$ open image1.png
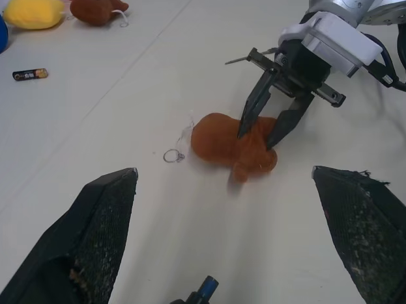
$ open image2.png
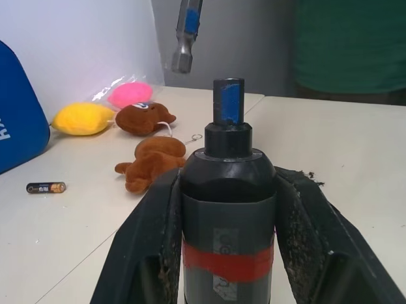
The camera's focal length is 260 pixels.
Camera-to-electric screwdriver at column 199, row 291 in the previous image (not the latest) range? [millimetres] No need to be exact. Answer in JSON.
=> {"estimate_mm": 193}
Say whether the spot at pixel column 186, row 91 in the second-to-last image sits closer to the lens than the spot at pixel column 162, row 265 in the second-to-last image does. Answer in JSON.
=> {"estimate": false}
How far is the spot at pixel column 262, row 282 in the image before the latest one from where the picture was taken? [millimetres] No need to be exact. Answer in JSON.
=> {"estimate_mm": 207}
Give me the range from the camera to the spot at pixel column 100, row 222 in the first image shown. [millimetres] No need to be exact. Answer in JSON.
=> {"estimate_mm": 69}
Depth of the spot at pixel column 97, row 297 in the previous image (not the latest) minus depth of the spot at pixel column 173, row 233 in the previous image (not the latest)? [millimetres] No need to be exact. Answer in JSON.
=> {"estimate_mm": -172}
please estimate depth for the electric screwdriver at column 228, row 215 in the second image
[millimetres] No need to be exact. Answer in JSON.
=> {"estimate_mm": 80}
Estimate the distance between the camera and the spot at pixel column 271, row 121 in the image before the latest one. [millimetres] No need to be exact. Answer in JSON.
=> {"estimate_mm": 268}
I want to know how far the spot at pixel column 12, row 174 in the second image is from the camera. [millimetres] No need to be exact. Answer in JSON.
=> {"estimate_mm": 411}
